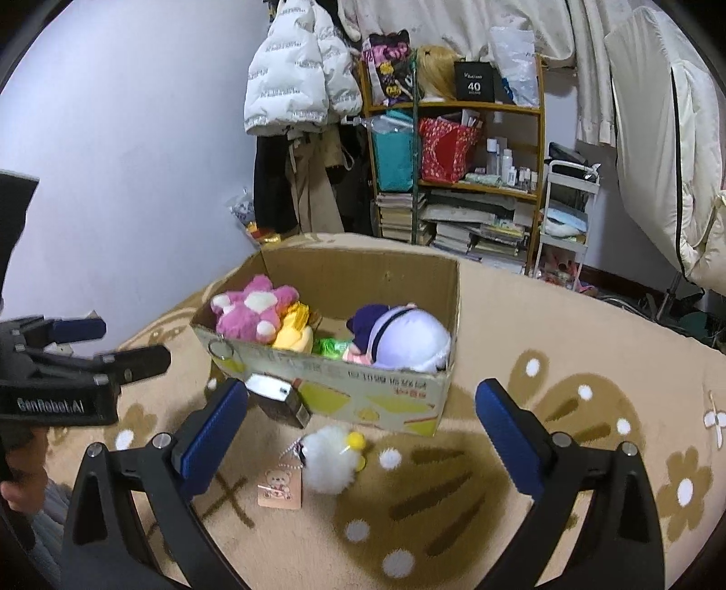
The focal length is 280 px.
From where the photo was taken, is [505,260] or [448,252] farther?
[448,252]

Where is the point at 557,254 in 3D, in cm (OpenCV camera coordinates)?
(84.7, -20.3, 98.7)

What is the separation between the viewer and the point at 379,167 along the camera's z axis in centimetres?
103.2

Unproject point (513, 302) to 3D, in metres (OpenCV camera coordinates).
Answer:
(0.232, 0.002, 0.386)

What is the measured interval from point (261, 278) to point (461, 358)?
261 millimetres

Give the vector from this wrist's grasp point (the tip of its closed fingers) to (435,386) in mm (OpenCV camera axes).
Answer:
(49, 22, 51)

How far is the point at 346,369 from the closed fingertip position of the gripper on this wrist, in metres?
0.067

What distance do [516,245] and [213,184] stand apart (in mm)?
1353

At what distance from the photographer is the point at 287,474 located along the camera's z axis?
22.0cm

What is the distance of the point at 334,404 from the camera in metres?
0.244

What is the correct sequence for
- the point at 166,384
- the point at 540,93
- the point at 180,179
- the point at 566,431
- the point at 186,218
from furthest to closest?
the point at 186,218, the point at 180,179, the point at 540,93, the point at 166,384, the point at 566,431

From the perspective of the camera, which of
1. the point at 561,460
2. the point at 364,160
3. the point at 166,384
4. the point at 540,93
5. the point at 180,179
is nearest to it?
the point at 561,460

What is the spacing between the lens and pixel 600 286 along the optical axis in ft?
3.285

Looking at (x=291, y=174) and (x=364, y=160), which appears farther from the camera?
(x=364, y=160)

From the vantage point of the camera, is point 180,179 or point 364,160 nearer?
point 180,179

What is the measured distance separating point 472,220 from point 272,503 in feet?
3.622

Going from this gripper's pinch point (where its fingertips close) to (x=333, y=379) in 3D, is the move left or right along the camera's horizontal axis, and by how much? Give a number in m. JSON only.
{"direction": "left", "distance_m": 0.023}

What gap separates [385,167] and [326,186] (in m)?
0.276

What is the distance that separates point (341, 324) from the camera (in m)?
0.373

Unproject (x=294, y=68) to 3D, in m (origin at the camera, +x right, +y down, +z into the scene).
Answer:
(-0.229, -0.789, 0.687)

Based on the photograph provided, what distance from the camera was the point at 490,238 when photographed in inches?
39.95

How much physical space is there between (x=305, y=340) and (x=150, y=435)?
0.815 feet

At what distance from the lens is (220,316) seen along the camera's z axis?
0.263m

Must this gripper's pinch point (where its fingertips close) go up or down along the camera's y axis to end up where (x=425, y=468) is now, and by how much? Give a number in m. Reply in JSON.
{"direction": "down", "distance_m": 0.115}

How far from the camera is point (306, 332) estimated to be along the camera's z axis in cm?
26.7

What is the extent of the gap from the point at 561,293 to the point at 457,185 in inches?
28.06

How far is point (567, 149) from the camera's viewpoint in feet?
2.327
